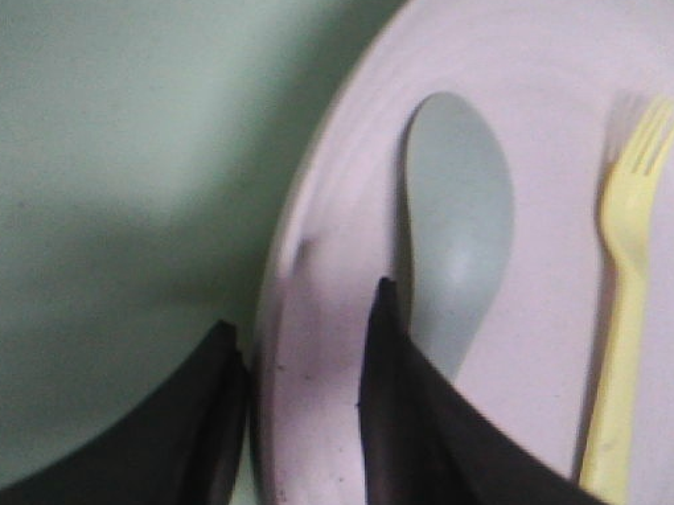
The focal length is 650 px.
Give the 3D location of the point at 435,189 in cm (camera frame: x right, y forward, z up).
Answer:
(2.6, 16.9, 1.6)

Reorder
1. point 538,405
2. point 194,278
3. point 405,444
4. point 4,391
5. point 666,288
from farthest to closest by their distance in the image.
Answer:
point 666,288 → point 538,405 → point 194,278 → point 4,391 → point 405,444

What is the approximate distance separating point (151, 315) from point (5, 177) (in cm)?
4.0

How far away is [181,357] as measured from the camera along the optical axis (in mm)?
144

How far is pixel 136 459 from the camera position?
0.076 m

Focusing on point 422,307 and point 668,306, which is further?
point 668,306

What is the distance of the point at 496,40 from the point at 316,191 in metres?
0.077

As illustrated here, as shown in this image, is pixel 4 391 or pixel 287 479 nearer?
pixel 4 391

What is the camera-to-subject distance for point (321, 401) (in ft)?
0.522

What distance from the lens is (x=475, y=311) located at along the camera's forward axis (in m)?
0.176

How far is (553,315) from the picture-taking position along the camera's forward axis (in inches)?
8.07

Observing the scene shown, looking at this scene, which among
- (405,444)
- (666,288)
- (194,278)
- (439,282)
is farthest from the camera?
(666,288)

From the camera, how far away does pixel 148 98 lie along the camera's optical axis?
0.139 meters

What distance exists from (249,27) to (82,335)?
0.261 ft

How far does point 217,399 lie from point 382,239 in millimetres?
80

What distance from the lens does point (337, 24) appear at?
0.167 m

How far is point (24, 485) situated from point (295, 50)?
120 millimetres

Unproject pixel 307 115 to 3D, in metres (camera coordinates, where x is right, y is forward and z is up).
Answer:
(-0.008, 0.163, 0.035)

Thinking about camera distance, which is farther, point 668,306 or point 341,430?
point 668,306

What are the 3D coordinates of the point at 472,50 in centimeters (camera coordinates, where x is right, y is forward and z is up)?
(3.8, 18.2, 5.7)

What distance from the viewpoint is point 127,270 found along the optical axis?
0.449 feet

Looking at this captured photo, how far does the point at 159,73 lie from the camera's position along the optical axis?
0.459 feet
